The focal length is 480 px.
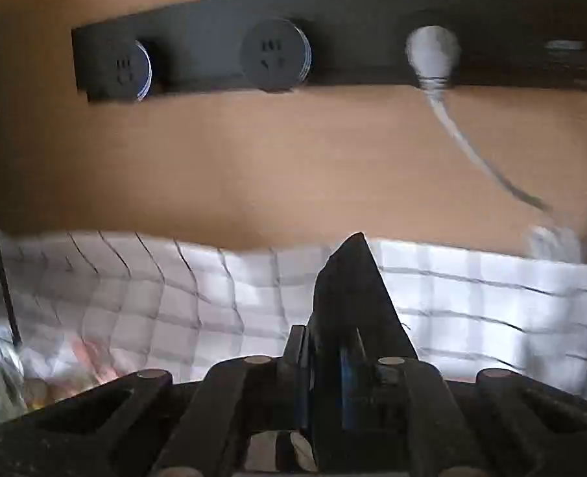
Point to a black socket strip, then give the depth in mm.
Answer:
(341, 39), 352 mm

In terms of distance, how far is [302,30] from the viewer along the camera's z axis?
35.7 cm

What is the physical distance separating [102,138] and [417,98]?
310 millimetres

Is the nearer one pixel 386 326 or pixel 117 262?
pixel 386 326

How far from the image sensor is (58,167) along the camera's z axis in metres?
0.49

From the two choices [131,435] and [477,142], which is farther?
[477,142]

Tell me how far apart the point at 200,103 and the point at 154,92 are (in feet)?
0.15

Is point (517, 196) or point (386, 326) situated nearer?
point (386, 326)

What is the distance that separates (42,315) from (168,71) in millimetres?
280

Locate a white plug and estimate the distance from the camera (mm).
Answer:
(435, 52), 289 mm

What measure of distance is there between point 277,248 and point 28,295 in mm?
284

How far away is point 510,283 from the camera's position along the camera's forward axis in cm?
34.9

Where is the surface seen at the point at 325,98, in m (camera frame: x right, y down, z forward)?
(0.026, -0.116, 0.388)

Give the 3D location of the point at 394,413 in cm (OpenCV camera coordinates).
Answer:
(1.9, 3.3, 8.6)

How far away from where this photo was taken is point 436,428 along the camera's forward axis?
6.8 cm

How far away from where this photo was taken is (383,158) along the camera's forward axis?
0.39m

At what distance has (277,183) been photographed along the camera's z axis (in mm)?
424

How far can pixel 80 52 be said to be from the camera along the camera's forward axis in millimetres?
429

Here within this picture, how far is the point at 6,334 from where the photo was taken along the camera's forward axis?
412 millimetres
